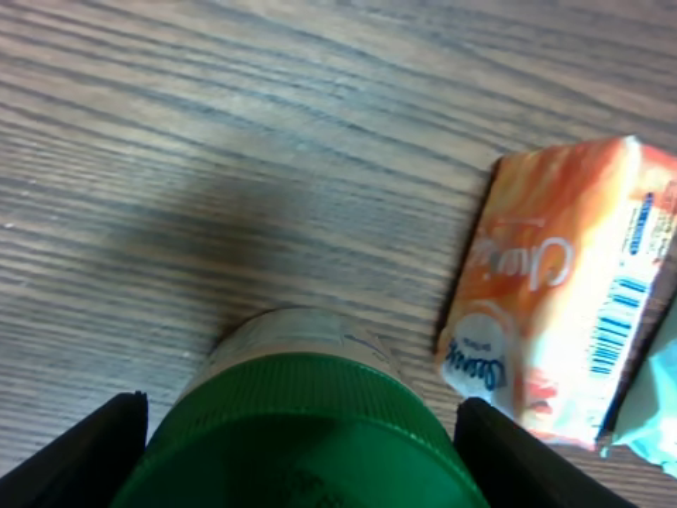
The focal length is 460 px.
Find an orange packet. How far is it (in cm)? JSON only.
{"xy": [564, 282], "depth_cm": 10.8}
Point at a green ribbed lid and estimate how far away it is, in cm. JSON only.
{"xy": [298, 445], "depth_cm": 6.5}
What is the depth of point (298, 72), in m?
0.142
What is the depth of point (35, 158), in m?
0.136
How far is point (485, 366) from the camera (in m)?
0.125
